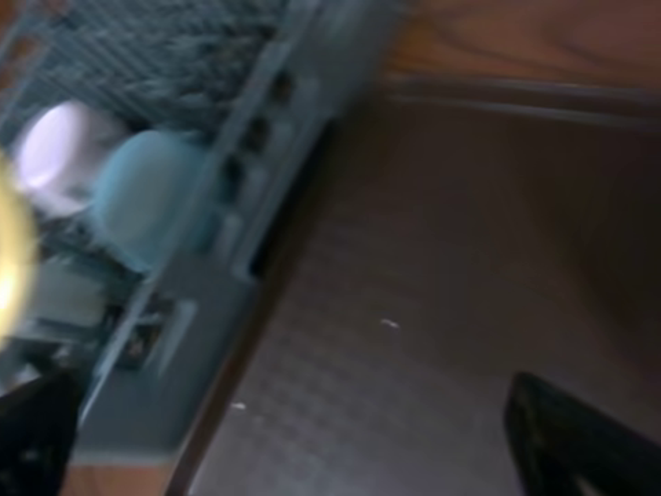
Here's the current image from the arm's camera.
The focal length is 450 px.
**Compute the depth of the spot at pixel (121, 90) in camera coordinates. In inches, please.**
20.6 inches

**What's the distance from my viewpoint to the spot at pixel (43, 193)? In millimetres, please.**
394 millimetres

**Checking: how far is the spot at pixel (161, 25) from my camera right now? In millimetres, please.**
523 millimetres

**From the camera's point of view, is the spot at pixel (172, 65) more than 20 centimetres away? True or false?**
true

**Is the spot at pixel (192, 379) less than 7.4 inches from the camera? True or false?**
false

